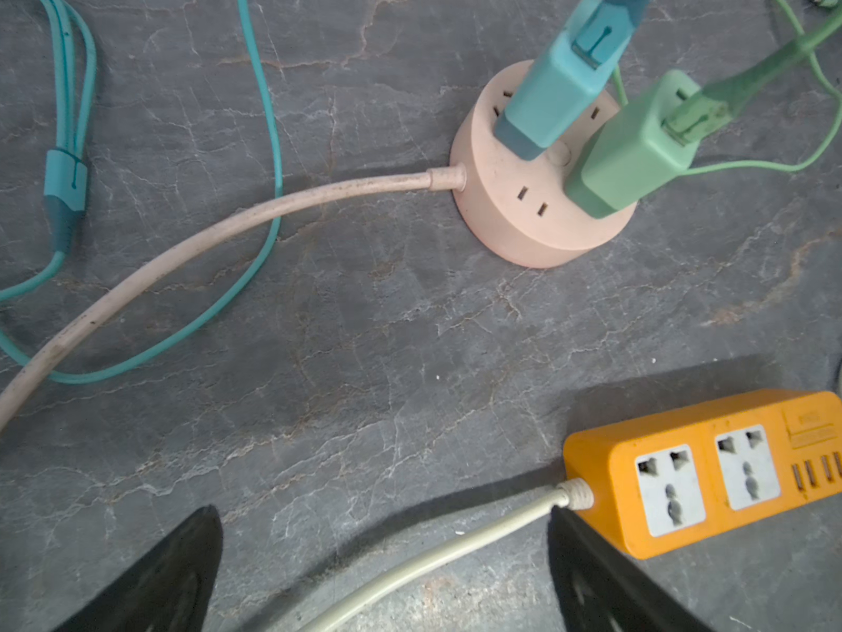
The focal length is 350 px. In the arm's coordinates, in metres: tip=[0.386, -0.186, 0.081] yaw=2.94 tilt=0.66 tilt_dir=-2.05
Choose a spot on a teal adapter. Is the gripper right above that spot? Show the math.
Teal adapter: pixel (572, 69)
Where the gripper would land: (347, 463)
Gap right in the image ~ 0.076 m
Gap up in the image ~ 0.144 m
Image right, in the arm's axes = (cos(yaw), sin(yaw)) = (cos(2.94), sin(2.94)) = (-0.980, 0.200)
Image up, in the arm's axes = (-sin(yaw), cos(yaw)) = (-0.200, -0.980)
Move = gap right * image right + gap up * image up = 0.076 * (-0.980, 0.200) + 0.144 * (-0.200, -0.980) = (-0.103, -0.126) m
Target = tip + move = (0.386, -0.186) + (-0.103, -0.126) = (0.283, -0.312) m
Distance to move = sqrt((-0.103)**2 + (-0.126)**2) = 0.163 m
Lined up (within 0.02 m)? 0.163 >= 0.02, so no
